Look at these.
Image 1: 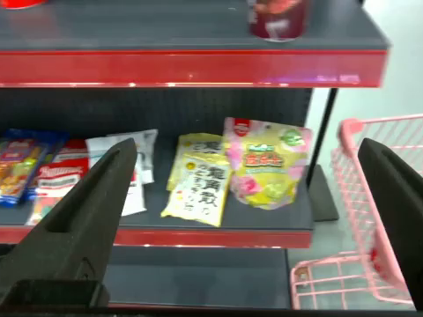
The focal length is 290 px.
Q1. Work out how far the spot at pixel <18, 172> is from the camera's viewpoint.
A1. Approximately 0.728 m

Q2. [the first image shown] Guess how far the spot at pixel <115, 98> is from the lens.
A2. Approximately 0.737 m

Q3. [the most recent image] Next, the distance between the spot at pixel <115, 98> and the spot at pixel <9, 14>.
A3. Approximately 0.318 m

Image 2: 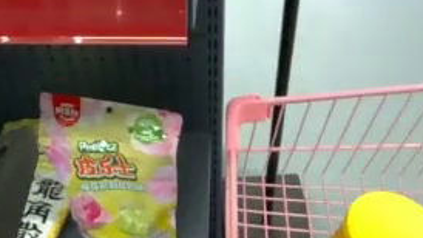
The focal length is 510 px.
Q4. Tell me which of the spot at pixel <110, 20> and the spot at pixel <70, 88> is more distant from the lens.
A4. The spot at pixel <70, 88>

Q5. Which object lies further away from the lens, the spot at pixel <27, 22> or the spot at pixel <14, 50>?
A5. The spot at pixel <14, 50>

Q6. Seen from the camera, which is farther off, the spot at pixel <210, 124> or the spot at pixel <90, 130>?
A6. The spot at pixel <210, 124>

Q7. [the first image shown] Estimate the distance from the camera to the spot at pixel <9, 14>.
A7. Approximately 0.429 m

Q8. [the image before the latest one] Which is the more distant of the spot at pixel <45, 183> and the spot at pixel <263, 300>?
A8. The spot at pixel <263, 300>

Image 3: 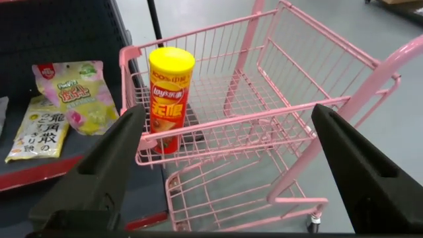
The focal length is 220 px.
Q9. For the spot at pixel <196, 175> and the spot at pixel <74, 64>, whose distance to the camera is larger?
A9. The spot at pixel <196, 175>

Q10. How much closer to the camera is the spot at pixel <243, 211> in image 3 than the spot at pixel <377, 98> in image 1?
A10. 0.803 m

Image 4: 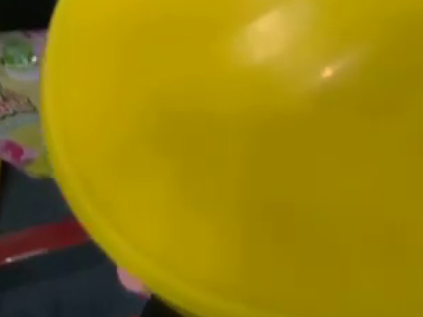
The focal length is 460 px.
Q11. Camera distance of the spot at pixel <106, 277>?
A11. Approximately 0.987 m

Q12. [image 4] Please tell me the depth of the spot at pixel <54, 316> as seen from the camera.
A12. Approximately 0.979 m

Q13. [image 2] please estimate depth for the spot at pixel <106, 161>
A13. Approximately 0.571 m

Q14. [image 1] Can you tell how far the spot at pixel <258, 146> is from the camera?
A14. Approximately 0.570 m

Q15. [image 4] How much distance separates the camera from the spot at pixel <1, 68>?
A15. Approximately 0.521 m

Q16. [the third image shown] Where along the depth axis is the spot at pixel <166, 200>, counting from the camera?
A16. Approximately 0.886 m

